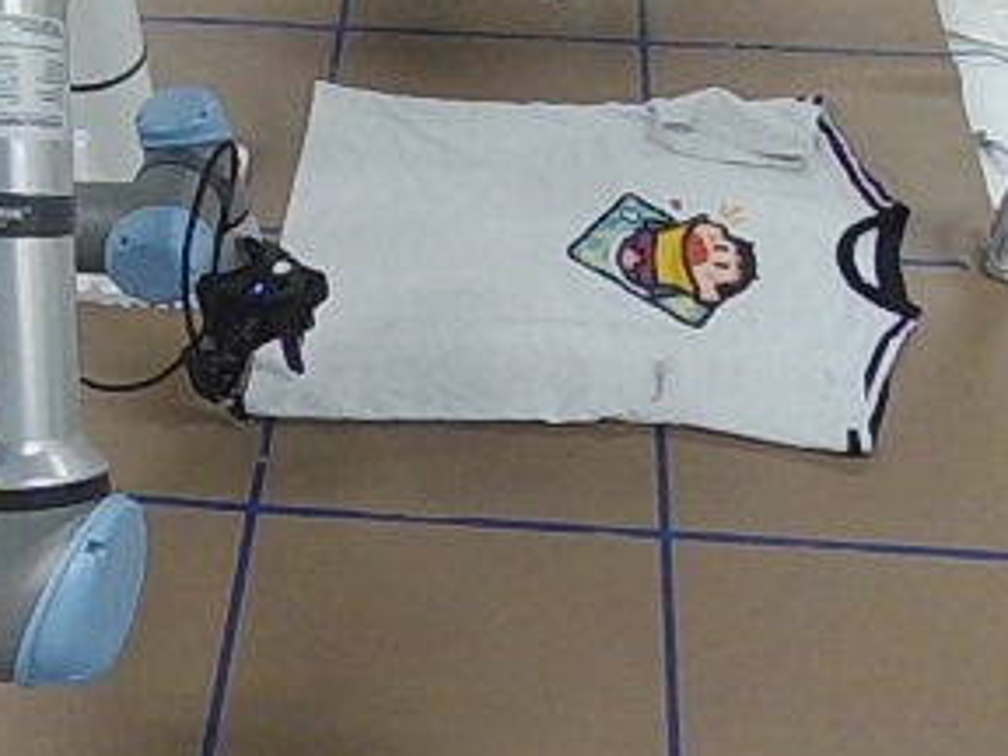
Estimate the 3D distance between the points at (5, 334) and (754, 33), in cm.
133.7
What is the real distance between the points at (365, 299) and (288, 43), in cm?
48.7
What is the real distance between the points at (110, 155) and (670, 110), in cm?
68.7
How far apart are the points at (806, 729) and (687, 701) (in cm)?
10.4
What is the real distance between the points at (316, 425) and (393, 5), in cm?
74.6
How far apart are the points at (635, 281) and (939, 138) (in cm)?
47.0
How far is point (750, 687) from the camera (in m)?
1.142
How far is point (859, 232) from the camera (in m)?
1.470
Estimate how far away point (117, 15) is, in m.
1.240
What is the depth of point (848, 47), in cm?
169.4
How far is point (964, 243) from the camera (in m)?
1.462
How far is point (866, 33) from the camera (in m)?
1.711
